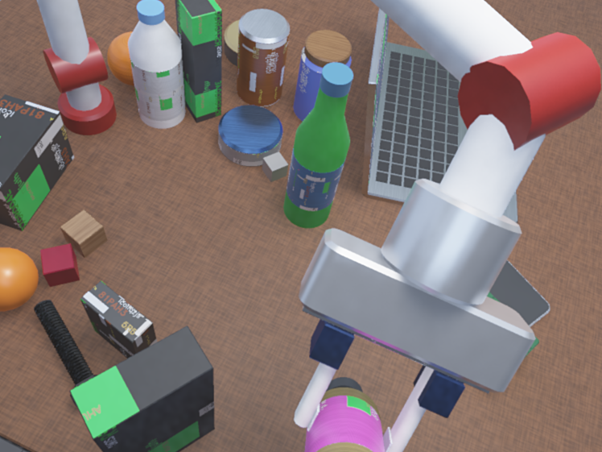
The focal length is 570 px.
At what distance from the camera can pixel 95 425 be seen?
39.3 centimetres

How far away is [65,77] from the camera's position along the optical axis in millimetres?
674

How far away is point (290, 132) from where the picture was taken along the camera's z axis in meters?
0.805

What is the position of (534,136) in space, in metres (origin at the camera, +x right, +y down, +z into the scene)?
(0.126, -0.048, 0.308)

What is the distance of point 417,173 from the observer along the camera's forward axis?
0.778 m

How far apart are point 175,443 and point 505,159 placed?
392mm

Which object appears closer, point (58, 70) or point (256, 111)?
point (58, 70)

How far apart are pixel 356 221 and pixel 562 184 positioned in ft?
1.032

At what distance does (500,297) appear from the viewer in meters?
0.694

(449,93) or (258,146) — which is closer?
(258,146)

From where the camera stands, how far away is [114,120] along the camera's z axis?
77.1 centimetres

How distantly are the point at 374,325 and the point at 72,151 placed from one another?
0.549m

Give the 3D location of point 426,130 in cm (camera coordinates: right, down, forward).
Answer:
(18.1, -13.8, 82.2)

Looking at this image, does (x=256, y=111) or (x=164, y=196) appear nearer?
(x=164, y=196)

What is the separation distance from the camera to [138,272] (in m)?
0.663

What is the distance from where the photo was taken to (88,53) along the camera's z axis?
2.231 feet

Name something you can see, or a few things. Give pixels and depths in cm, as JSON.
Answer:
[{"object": "block", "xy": [274, 167], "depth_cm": 73.9}, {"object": "bottle", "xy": [345, 426], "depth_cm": 35.3}, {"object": "box", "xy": [150, 401], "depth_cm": 40.5}, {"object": "bolt", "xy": [63, 342], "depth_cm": 58.7}]

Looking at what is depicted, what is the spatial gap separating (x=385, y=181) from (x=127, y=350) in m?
0.386
